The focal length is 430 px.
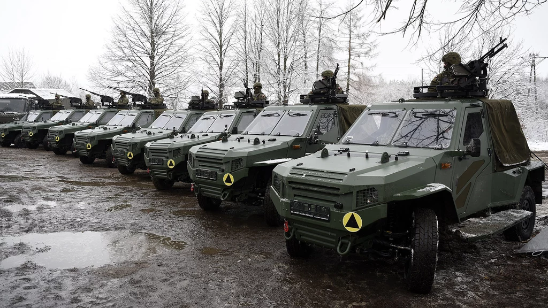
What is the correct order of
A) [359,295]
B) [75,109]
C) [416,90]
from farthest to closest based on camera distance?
1. [75,109]
2. [416,90]
3. [359,295]

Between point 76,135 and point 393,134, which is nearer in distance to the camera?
point 393,134

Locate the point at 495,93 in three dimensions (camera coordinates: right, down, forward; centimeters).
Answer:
(1106, -300, 2164)

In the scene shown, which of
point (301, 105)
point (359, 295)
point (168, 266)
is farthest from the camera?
point (301, 105)

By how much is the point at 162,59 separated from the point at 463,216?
74.1 ft

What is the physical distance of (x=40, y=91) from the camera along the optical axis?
38.6 metres

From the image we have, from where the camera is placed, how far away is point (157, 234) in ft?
22.0

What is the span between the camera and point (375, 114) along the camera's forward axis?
6035 millimetres

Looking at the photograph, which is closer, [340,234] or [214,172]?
[340,234]

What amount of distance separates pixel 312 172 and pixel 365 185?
0.65 m

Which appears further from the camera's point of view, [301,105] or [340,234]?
[301,105]

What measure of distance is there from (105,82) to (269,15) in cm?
1069

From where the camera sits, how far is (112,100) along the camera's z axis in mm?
18656

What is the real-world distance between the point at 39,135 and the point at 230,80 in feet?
31.4

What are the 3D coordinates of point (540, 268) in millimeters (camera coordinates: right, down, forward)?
(3168, 1366, 5164)

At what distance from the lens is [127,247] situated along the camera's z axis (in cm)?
603

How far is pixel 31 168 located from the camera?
44.7ft

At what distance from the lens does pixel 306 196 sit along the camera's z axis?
4.67 meters

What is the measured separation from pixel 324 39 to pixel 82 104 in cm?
1238

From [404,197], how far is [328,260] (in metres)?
1.67

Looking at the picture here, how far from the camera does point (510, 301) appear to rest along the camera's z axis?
4.26 metres

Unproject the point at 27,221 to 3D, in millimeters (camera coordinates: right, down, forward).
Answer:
(-4184, 1138, 7352)

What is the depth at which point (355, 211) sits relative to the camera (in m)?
4.27
